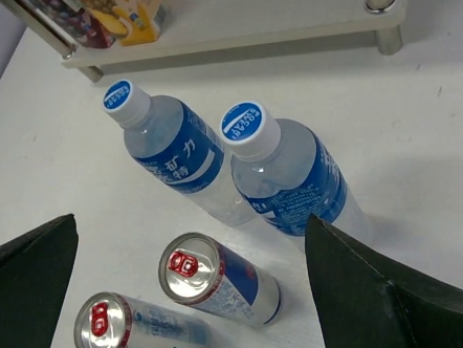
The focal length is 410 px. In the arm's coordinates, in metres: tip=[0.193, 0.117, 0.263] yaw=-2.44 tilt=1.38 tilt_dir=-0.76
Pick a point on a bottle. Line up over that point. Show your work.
Bottle: at (170, 140)
Where the gripper would land: (354, 319)
Error right in the image ≈ -0.084 m
Error up in the image ≈ 0.116 m
Image right, in the arm's axes = (cos(yaw), sin(yaw)) = (cos(-2.44), sin(-2.44)) = (-0.764, -0.645)
Image up, in the arm's axes = (-sin(yaw), cos(yaw)) = (0.645, -0.764)
Move = error right × image right + error up × image up = -0.084 × (-0.764, -0.645) + 0.116 × (0.645, -0.764) = (0.139, -0.034) m
Target = tip + move = (0.193, 0.117) + (0.139, -0.034) = (0.332, 0.083) m
Length of the move = √(0.139² + (-0.034)²) = 0.143 m
Lined up before the move (within 0.02 m)? 0.143 ≥ 0.02, so no
